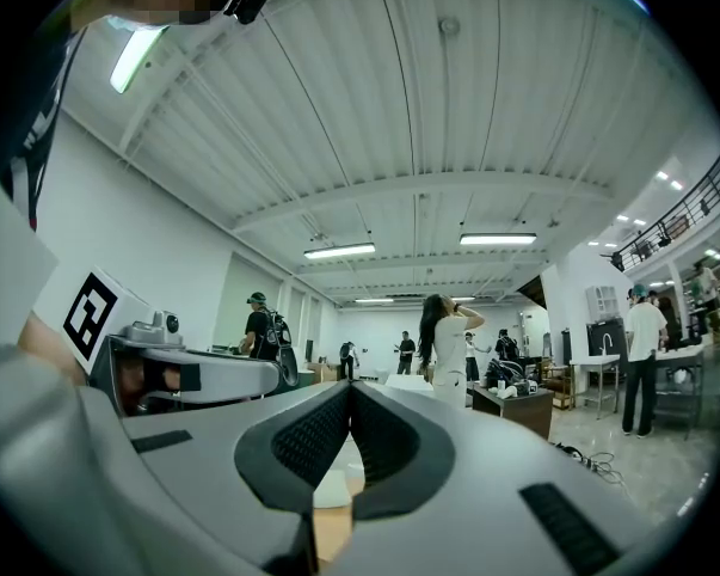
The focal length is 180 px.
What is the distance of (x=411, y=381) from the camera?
285.8 centimetres

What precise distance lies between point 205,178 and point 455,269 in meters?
4.655

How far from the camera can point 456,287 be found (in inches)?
174.69

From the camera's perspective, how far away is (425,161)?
1.534 meters

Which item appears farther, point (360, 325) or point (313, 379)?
point (360, 325)

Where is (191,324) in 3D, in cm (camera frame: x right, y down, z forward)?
(-222.3, 48.4, 179.4)

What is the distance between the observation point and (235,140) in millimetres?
1205

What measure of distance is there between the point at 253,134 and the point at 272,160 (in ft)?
1.121

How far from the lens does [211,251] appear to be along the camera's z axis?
83.19 inches

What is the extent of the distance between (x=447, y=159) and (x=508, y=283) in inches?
161.66

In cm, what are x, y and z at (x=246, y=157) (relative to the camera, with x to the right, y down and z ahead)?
(-115.7, -135.7, 140.1)

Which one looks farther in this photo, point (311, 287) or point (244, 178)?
point (311, 287)

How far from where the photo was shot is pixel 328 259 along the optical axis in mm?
3606

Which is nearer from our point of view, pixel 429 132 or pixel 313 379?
pixel 429 132

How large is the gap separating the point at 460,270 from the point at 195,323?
495.5 centimetres

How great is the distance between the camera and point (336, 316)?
5.286m

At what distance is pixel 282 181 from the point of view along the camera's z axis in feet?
5.660

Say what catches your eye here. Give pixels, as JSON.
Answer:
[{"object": "cushion", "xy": [332, 488]}]
